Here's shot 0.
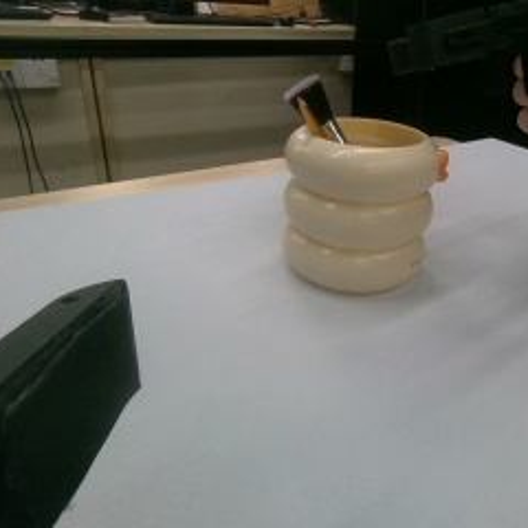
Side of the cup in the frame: right.
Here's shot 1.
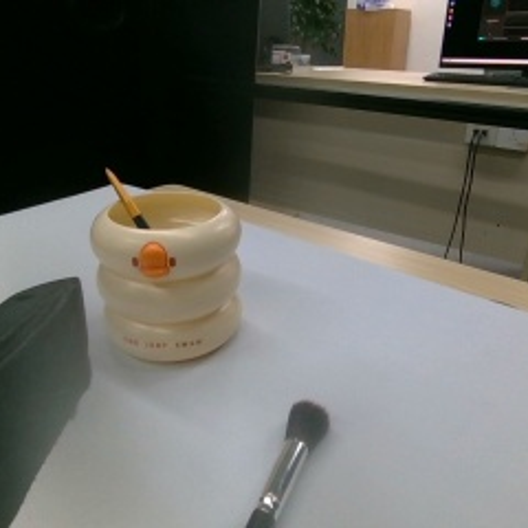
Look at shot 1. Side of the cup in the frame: left.
